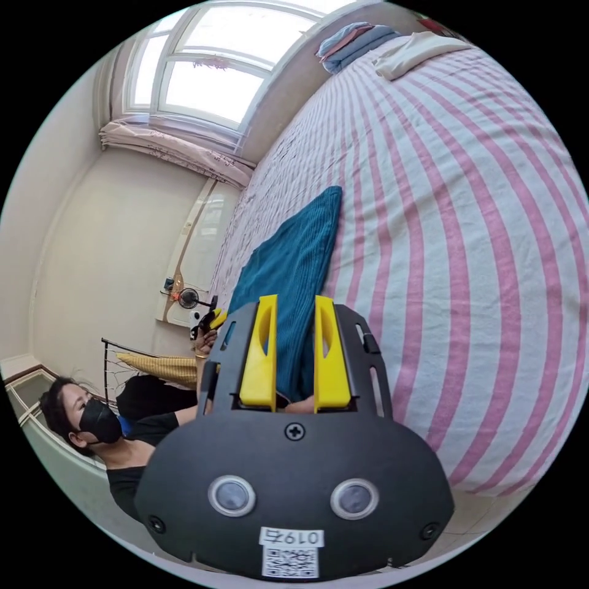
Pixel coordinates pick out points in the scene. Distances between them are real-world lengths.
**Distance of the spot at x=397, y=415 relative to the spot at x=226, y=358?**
149 mm

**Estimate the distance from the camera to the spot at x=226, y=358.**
73 mm

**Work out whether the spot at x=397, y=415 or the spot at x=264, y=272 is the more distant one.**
The spot at x=264, y=272

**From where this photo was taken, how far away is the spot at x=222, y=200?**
2158 mm

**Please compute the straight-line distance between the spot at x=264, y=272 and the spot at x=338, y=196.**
294 mm

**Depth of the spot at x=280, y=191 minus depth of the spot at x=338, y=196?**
394 mm

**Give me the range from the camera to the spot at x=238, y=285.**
753 mm

